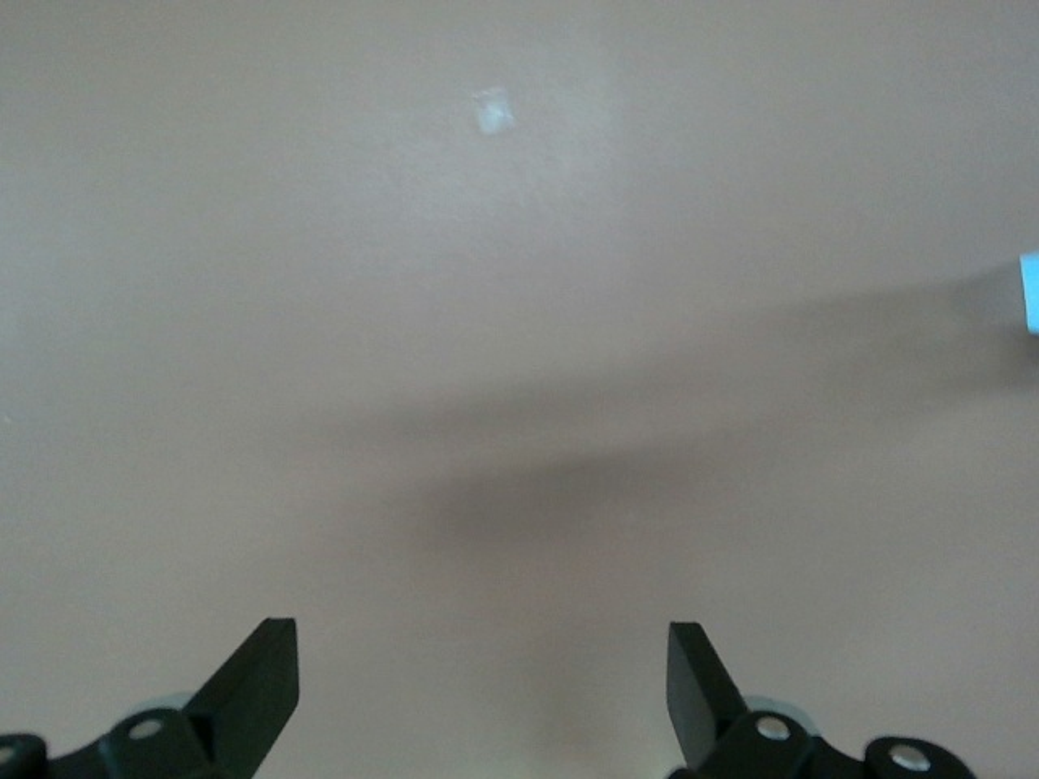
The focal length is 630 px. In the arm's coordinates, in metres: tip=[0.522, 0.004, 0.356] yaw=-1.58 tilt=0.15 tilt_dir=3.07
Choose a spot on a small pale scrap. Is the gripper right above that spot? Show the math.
Small pale scrap: at (495, 117)
Spot straight below the gripper: (515, 366)
Gap right in the image ≈ -0.010 m
Gap up in the image ≈ 0.191 m
Image right, in the arm's axes = (cos(yaw), sin(yaw)) = (cos(-1.58), sin(-1.58)) = (-0.009, -1.000)
Image up, in the arm's axes = (-sin(yaw), cos(yaw)) = (1.000, -0.009)
Move = gap right × image right + gap up × image up = -0.010 × (-0.009, -1.000) + 0.191 × (1.000, -0.009) = (0.191, 0.008) m
Target = tip + move = (0.522, 0.004) + (0.191, 0.008) = (0.713, 0.012) m
Length of the move = √(0.191² + 0.008²) = 0.191 m
Lined up (within 0.02 m)? 0.191 ≥ 0.02, so no
